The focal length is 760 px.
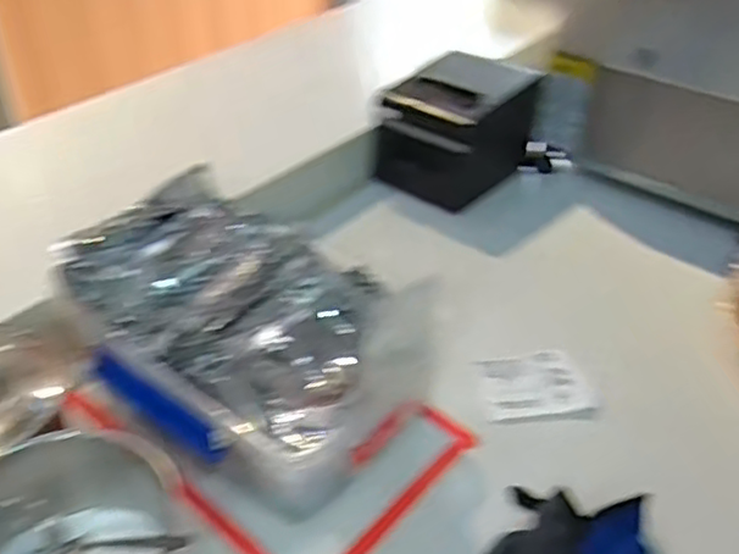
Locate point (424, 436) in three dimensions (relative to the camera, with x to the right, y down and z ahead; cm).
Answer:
(4.6, 13.3, 63.6)

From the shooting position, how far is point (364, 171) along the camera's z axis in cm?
98.4

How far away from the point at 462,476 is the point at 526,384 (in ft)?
0.389

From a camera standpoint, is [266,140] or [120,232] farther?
[266,140]

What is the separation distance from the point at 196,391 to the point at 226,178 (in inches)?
26.12

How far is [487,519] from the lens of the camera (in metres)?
0.579

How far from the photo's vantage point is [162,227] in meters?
0.677

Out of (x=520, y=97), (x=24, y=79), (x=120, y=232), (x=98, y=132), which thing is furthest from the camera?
(x=24, y=79)

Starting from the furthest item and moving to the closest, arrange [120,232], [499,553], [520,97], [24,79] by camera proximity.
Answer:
1. [24,79]
2. [520,97]
3. [120,232]
4. [499,553]

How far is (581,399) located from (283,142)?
26.94 inches

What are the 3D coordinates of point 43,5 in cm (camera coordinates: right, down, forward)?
(-106.1, -88.3, 247.4)

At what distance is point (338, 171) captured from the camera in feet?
3.298

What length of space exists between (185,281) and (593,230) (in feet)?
1.414

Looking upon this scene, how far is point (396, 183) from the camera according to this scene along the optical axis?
0.948m

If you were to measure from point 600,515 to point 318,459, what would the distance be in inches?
8.24

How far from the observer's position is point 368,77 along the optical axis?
1239mm

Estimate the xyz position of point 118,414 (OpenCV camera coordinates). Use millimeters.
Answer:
(-218, 119, 661)

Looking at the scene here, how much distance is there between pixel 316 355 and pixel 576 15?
2.020 ft

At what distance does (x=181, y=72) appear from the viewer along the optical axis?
1154 mm

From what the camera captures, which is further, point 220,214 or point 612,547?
point 220,214

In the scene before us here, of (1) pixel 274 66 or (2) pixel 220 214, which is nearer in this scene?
(2) pixel 220 214

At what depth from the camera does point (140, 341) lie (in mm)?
590

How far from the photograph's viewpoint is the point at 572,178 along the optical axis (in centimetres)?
97.1
